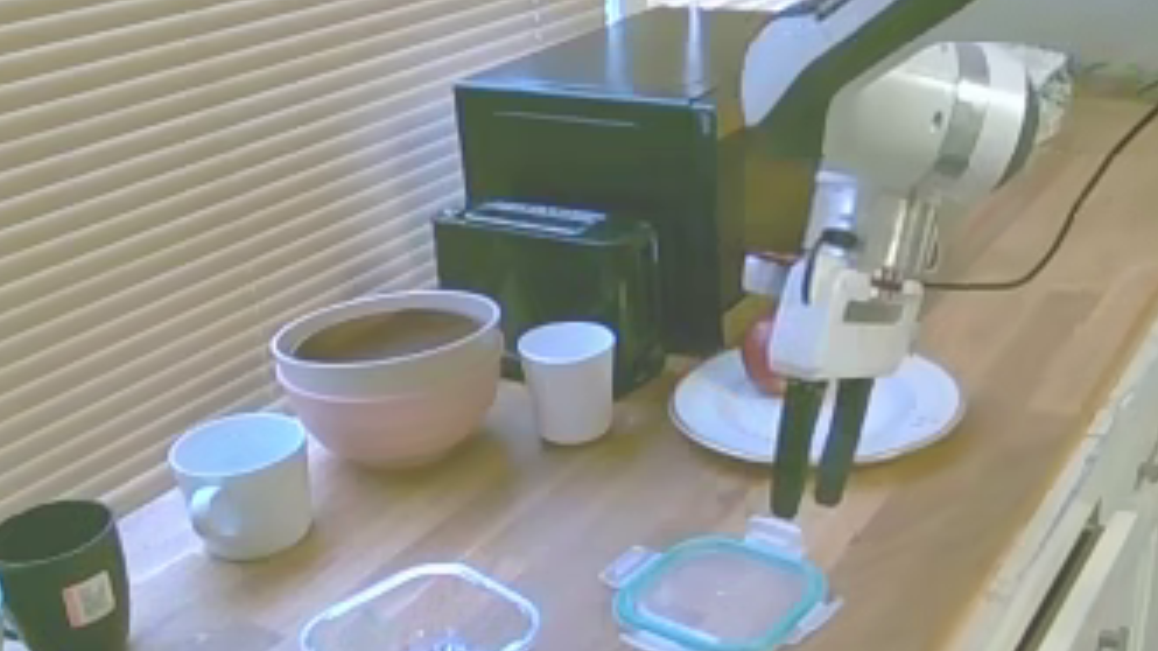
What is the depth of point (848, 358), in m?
0.92
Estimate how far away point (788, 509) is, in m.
0.93
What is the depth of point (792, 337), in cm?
86.9
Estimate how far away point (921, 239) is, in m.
0.92
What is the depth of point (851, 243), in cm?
90.5
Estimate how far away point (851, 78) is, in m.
0.74
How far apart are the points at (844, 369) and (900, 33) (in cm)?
28.1
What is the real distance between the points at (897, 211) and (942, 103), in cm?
11.3
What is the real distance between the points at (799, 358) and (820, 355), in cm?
1.6
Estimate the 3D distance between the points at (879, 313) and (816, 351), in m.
0.12
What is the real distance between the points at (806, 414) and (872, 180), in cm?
16.4
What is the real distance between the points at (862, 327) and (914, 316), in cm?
10.3
